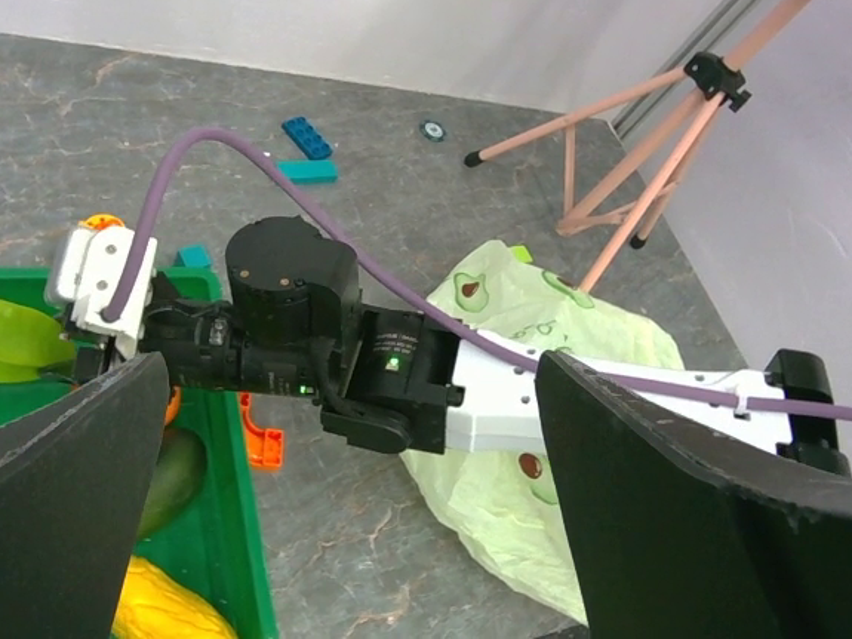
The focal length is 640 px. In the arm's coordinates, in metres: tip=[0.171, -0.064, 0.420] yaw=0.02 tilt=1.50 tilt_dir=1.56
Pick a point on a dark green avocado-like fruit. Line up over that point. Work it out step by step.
Dark green avocado-like fruit: pixel (177, 482)
Spot straight below the gripper: (166, 609)
Error right in the image ≈ -0.006 m
Error up in the image ≈ 0.085 m
Image right, in the arm's axes = (cos(yaw), sin(yaw)) = (cos(0.02), sin(0.02)) = (1.000, 0.020)
Image up, in the arm's axes = (-sin(yaw), cos(yaw)) = (-0.020, 1.000)
Move = error right × image right + error up × image up = -0.006 × (1.000, 0.020) + 0.085 × (-0.020, 1.000) = (-0.008, 0.085) m
Goal = tip + move = (0.171, -0.064) + (-0.008, 0.085) = (0.163, 0.021) m
Distance to move = √((-0.008)² + 0.085²) = 0.085 m
Lined up before the move (within 0.02 m)? 0.085 ≥ 0.02, so no
